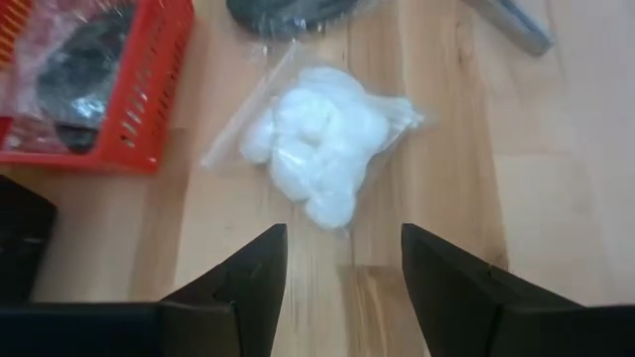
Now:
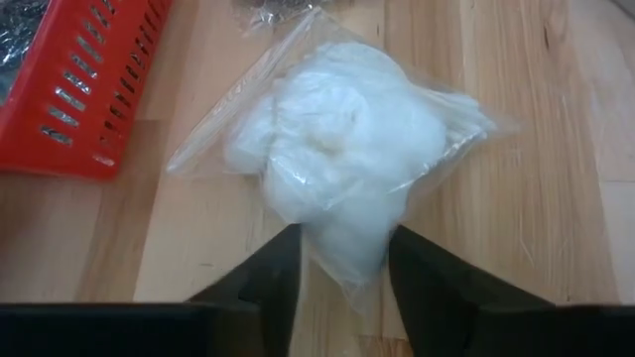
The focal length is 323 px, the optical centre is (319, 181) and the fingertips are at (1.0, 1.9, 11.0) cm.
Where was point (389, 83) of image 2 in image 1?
[350, 95]
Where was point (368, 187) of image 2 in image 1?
[340, 165]
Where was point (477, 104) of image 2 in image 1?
[411, 105]
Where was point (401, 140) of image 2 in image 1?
[359, 132]
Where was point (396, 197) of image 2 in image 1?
[357, 169]
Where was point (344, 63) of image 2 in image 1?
[319, 83]
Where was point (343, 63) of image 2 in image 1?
[319, 83]
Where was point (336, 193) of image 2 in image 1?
[320, 171]
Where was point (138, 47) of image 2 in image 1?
[169, 76]
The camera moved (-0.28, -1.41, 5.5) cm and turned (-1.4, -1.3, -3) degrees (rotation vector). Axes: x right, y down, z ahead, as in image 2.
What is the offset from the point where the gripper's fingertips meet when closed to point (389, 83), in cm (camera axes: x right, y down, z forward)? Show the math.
Same point in image 1: (350, 95)
Lens distortion: small
Corrected for the turn = (350, 95) rotated by (1.4, 1.3, 3) degrees = (362, 88)
Shift in x = 362 - 389 = -27 px
Pixels from centre = 362 - 319 = 43 px
Depth = (focal length · move right - pixels from centre · move ahead) / shift = (323 · (-0.28) - 43 · 5.5) / (-27) = (-90.44 - 236.5) / (-27) = -326.94 / (-27) = 12.1 cm
Right of the camera = (x - centre x) · depth / focal length = (389 - 319) · 12.1 / 323 = 2.6 cm
Down from the camera = (y - centre y) · depth / focal length = (83 - 181) · 12.1 / 323 = -3.7 cm
From the fingertips = (right, down, depth) - fingertips = (2.6, -3.7, 12.1) - (1.0, 1.9, 11.0) = (1.6, -5.6, 1.1) cm
Between the fingers? no
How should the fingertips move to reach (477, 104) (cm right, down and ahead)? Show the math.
Same point in image 1: (411, 105)
Lens distortion: small
Corrected for the turn = (411, 105) rotated by (1.4, 1.3, 3) degrees = (424, 101)
Shift in x = 424 - 477 = -53 px
Pixels from centre = 424 - 319 = 105 px
Depth = (focal length · move right - pixels from centre · move ahead) / shift = (323 · (-0.28) - 105 · 5.5) / (-53) = (-90.44 - 577.5) / (-53) = -667.94 / (-53) = 12.6 cm
Right of the camera = (x - centre x) · depth / focal length = (477 - 319) · 12.6 / 323 = 6.2 cm
Down from the camera = (y - centre y) · depth / focal length = (104 - 181) · 12.6 / 323 = -3.0 cm
From the fingertips = (right, down, depth) - fingertips = (6.2, -3.0, 12.6) - (1.0, 1.9, 11.0) = (5.2, -4.9, 1.6) cm
Between the fingers? no
